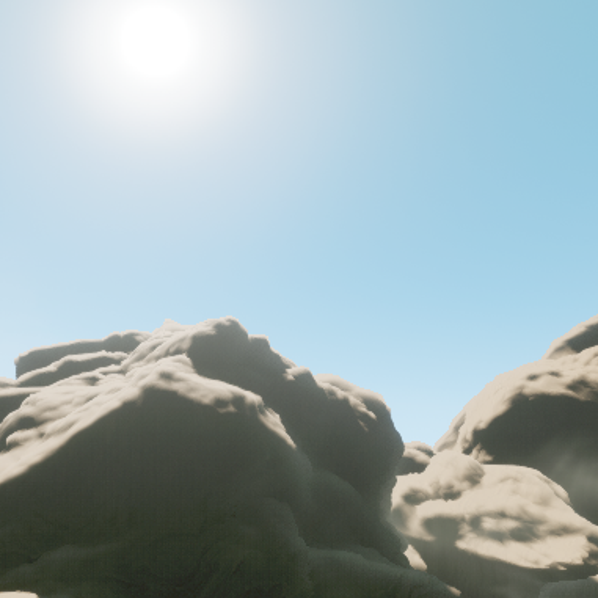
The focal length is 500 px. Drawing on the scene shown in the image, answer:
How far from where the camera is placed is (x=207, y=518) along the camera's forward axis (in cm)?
3530

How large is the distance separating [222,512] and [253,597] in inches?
293

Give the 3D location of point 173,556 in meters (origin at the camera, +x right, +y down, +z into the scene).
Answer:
(-8.01, 16.94, 32.23)

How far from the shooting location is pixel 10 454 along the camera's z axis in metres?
36.3

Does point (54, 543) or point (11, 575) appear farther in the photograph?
point (54, 543)

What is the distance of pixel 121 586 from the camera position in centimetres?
2931

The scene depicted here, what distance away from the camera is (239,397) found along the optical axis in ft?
139

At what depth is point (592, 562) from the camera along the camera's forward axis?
2368 inches

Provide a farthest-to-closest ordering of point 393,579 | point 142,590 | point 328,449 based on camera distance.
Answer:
point 328,449 > point 393,579 > point 142,590

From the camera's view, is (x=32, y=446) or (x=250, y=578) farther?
(x=32, y=446)

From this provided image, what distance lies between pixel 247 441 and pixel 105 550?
465 inches

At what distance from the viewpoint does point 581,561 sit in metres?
60.3

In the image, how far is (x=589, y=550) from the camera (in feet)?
203

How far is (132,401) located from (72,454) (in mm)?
5446

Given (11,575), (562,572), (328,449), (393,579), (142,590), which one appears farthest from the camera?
(562,572)

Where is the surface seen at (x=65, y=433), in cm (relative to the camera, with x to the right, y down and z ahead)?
(-1624, 983, 3634)

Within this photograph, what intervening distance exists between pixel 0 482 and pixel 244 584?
54.2ft

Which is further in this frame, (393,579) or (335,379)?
(335,379)

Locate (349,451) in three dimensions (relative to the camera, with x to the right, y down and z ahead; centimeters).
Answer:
(590, 1777, 5570)

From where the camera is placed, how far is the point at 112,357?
57.2 metres

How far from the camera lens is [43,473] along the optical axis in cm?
3377

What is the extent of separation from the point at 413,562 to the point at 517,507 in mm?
17961

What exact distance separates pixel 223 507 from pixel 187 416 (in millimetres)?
7341
